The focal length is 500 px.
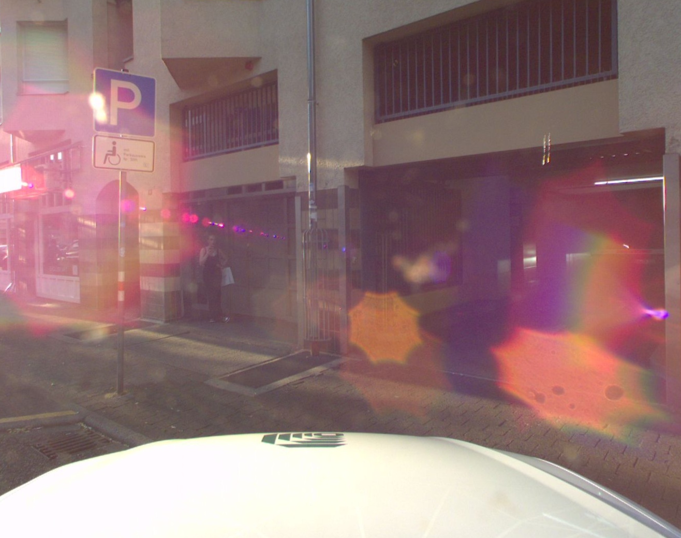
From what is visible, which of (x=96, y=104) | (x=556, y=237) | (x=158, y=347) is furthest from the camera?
(x=556, y=237)

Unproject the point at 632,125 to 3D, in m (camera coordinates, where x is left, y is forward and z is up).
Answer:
(-2.44, 4.41, 1.20)

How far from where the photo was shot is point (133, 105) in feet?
15.4

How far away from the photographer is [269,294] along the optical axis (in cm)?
922

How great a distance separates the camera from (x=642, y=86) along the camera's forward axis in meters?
4.36

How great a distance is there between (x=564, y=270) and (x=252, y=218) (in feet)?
28.2

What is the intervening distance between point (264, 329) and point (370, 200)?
2.68 m

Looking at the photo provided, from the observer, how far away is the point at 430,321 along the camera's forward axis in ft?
25.9

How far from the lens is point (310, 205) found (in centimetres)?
634

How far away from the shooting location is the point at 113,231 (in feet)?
35.2

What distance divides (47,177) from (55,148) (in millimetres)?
1475

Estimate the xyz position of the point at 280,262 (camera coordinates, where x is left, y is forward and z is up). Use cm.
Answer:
(112, 900, 13)

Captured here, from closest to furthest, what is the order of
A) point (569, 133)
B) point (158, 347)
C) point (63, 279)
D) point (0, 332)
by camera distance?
point (569, 133)
point (158, 347)
point (0, 332)
point (63, 279)

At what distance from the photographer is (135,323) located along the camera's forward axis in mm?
8692

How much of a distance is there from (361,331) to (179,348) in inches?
100

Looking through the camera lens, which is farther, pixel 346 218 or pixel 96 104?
pixel 346 218

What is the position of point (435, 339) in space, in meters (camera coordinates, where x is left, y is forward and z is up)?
(-1.26, 6.99, -0.93)

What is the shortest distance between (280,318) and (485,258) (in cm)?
422

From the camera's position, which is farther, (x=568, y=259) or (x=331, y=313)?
(x=568, y=259)

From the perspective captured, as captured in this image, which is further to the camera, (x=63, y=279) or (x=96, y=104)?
(x=63, y=279)

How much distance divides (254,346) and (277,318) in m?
1.85

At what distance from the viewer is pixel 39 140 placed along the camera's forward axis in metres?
11.6

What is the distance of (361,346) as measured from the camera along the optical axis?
6.57 m
